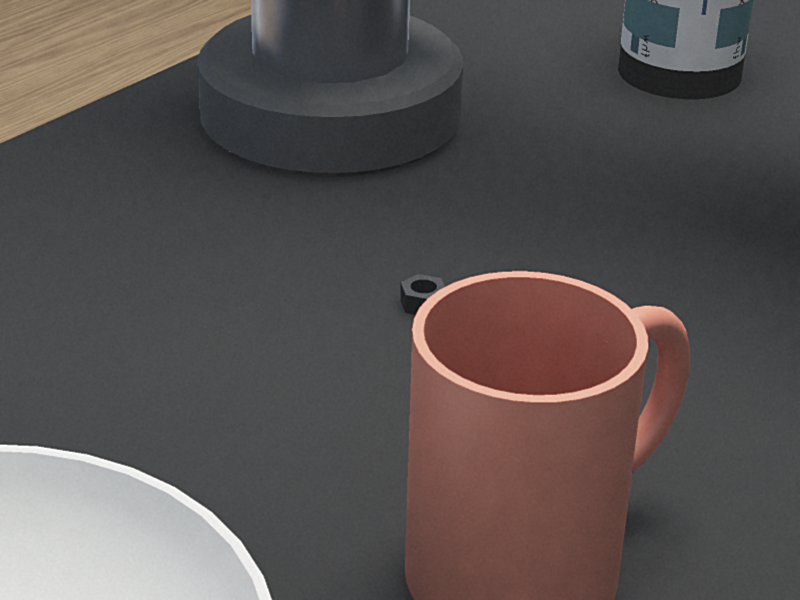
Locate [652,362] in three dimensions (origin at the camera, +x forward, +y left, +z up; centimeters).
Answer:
(59.0, -9.3, -2.3)

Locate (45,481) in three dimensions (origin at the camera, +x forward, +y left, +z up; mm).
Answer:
(475, 105, -54)

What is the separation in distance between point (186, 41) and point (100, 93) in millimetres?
270

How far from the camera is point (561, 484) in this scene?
43.4 centimetres

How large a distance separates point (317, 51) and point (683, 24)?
0.184m

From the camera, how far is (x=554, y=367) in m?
0.485

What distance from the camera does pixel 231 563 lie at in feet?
1.446

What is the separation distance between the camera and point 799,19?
0.871m

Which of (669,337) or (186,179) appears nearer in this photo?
(669,337)

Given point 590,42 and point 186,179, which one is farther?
point 590,42

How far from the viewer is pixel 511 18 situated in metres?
0.863

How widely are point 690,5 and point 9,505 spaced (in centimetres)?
42.8

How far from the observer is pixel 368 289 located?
0.628 m

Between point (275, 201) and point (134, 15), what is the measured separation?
258.0 centimetres

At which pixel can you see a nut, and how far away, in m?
[418,291], 0.622 m

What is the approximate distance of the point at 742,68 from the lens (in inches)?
31.30

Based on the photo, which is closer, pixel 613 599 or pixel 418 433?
pixel 418 433

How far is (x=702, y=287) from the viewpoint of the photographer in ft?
2.084
